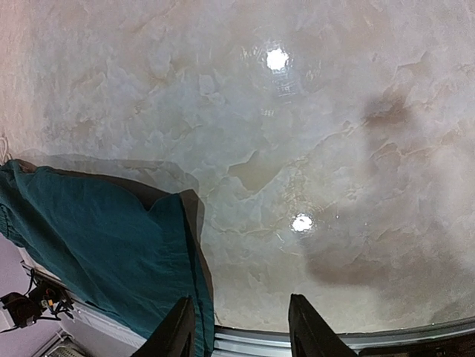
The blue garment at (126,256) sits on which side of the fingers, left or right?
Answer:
left
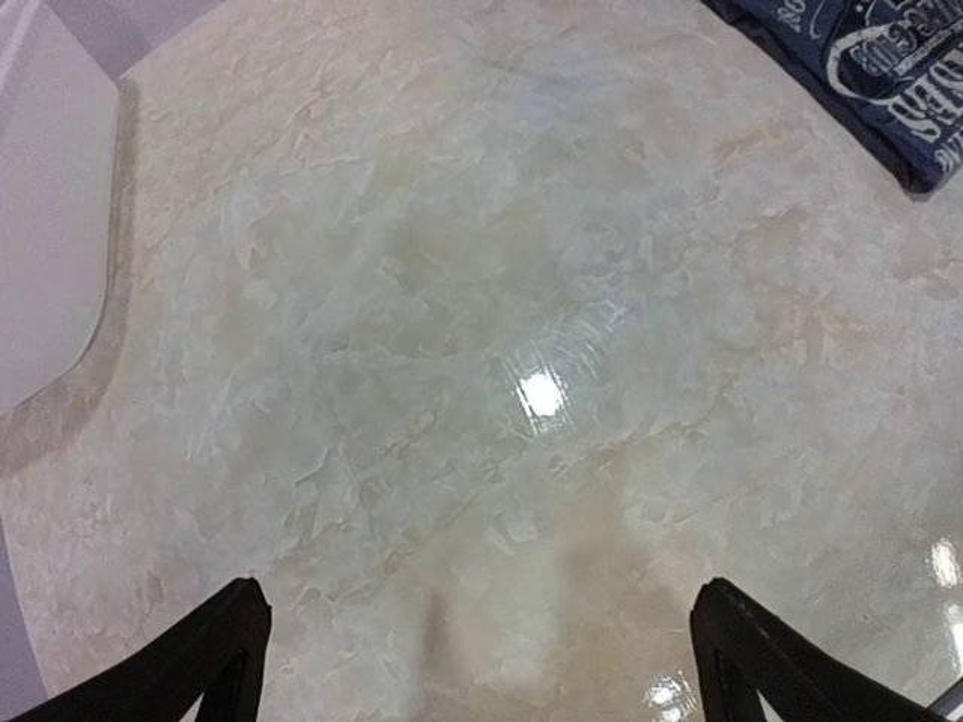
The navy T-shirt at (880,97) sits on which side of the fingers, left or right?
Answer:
right
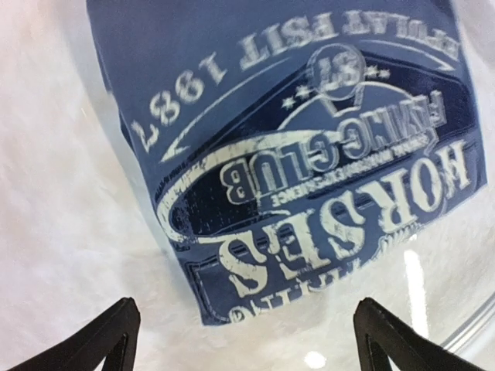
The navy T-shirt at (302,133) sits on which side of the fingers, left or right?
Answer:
right
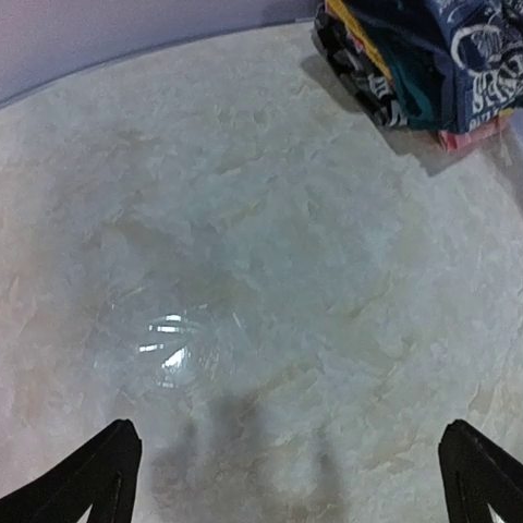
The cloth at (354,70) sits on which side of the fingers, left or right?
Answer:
right
